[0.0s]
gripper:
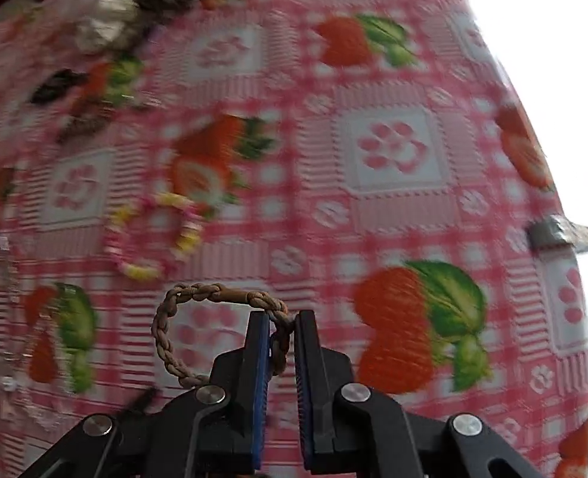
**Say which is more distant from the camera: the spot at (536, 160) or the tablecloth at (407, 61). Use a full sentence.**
When the spot at (536, 160) and the tablecloth at (407, 61) are compared by camera distance, the farther is the tablecloth at (407, 61).

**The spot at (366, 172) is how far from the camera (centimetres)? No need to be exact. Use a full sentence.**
From the lens, the spot at (366, 172) is about 24 cm away.

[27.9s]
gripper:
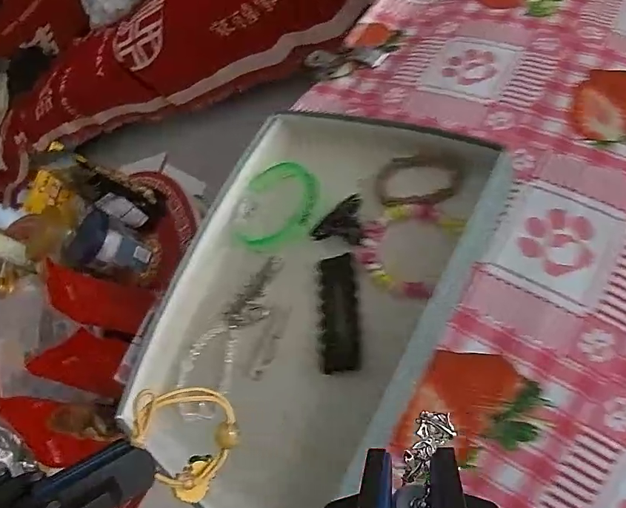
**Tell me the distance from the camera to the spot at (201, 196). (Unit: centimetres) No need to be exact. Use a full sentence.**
The spot at (201, 196) has a depth from the camera of 136 cm.

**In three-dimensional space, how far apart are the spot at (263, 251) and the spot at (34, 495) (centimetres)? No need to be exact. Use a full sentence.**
The distance separating the spot at (263, 251) and the spot at (34, 495) is roughly 25 cm.

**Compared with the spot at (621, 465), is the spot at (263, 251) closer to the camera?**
nope

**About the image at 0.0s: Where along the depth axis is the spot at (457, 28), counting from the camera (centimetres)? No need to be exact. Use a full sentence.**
The image puts the spot at (457, 28) at a depth of 29 cm.

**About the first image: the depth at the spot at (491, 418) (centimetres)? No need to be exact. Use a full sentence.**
The depth of the spot at (491, 418) is 18 cm.

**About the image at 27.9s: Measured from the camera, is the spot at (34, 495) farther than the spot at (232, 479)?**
nope

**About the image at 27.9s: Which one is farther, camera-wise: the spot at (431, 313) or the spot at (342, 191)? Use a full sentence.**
From the camera's viewpoint, the farther of the spot at (431, 313) and the spot at (342, 191) is the spot at (342, 191).

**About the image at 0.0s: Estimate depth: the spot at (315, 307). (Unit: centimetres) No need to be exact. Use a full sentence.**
The spot at (315, 307) appears at a camera distance of 22 cm.

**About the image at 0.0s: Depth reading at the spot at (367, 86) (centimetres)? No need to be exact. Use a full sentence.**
Measured from the camera, the spot at (367, 86) is 27 cm away.

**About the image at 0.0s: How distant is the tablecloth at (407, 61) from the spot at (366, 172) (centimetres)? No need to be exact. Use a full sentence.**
A string stretched from the spot at (366, 172) to the tablecloth at (407, 61) would measure 12 cm.

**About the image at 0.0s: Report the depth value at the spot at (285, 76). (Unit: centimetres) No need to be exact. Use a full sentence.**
In camera coordinates, the spot at (285, 76) has a depth of 28 cm.

